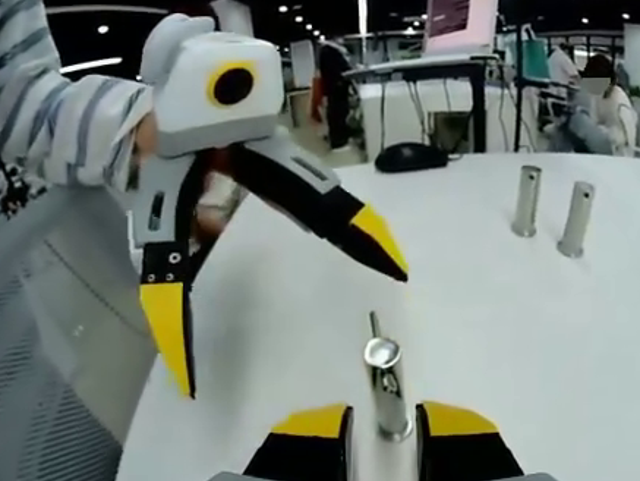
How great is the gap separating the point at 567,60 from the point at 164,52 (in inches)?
162.16

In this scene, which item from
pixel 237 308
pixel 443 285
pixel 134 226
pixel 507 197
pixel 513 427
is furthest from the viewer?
pixel 507 197

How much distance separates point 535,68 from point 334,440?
1.849 m

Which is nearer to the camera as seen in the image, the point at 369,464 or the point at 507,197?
the point at 369,464

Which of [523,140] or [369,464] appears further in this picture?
[523,140]

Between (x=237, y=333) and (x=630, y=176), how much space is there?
624 millimetres

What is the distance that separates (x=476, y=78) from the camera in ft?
2.056

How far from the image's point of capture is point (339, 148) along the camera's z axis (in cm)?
343.6

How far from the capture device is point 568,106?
1835 mm

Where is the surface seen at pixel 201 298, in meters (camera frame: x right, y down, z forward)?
(-0.108, 0.049, 0.262)

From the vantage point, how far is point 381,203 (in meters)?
0.353

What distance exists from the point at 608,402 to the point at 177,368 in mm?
215

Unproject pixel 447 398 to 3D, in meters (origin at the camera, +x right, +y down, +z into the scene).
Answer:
(0.064, 0.081, 0.135)

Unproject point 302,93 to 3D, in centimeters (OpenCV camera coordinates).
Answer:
(-36.1, -239.4, 468.4)

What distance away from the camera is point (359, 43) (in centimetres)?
463.9

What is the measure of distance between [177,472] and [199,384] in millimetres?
63

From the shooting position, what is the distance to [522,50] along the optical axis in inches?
46.51

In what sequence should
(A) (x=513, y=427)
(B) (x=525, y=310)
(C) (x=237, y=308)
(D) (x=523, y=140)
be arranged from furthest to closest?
(D) (x=523, y=140) > (C) (x=237, y=308) > (B) (x=525, y=310) > (A) (x=513, y=427)

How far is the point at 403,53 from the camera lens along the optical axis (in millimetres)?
4581

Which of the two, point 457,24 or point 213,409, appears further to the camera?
point 457,24

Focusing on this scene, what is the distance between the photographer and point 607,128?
1.153 meters

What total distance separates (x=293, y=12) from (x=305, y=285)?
5838 mm

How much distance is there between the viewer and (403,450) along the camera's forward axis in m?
0.117
